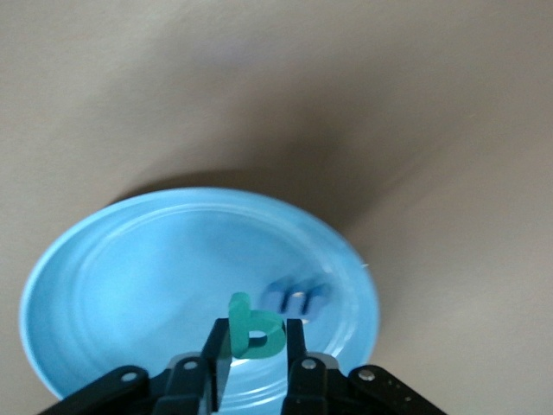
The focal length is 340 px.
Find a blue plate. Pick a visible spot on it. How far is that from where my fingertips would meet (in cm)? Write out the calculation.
Where the fingertips would meet: at (258, 337), depth ≈ 16.4 cm
Blue plate: at (131, 289), depth ≈ 19.6 cm
Ahead = object depth - fingertip depth = 19.6 - 16.4 = 3.2 cm
Right of the fingertips ≈ -7.7 cm
Down from the fingertips ≈ -1.6 cm
Total distance = sqrt(ahead^2 + right^2 + down^2) = sqrt(3.2^2 + (-7.7)^2 + (-1.6)^2) = 8.5 cm
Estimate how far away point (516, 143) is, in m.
0.188
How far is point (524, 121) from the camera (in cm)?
18.2
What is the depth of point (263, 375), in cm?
23.7
